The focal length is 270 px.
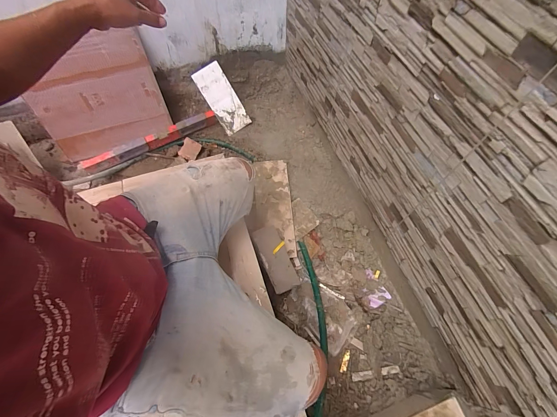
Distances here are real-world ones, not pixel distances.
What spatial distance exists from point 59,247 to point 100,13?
16.16 inches

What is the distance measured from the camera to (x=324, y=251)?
846 mm

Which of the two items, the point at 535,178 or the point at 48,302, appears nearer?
the point at 48,302

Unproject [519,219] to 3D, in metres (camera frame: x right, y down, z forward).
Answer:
(0.336, 0.015, 0.372)

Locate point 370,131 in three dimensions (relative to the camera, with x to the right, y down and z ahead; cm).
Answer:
(22.4, -18.8, 65.0)

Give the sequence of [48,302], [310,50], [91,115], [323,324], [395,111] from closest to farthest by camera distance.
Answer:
[48,302] → [395,111] → [323,324] → [310,50] → [91,115]

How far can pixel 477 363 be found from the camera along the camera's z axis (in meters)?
0.528

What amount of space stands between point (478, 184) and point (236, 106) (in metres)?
0.859

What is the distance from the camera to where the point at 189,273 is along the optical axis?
479mm

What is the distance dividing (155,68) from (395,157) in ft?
2.834

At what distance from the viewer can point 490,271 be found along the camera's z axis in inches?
17.34

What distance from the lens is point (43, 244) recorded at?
24.6 centimetres

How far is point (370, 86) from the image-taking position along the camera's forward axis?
59.9 cm

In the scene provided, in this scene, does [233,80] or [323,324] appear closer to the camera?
[323,324]

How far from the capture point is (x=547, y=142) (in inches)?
12.45

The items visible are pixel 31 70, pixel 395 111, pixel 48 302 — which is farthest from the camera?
pixel 395 111

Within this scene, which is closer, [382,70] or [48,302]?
[48,302]

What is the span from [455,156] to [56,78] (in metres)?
1.078

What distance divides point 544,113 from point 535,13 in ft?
0.355

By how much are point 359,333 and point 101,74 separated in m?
1.105

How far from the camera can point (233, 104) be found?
102.7 cm

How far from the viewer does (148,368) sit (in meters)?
0.399

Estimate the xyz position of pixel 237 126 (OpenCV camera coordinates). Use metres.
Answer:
(-0.163, -0.326, 1.061)
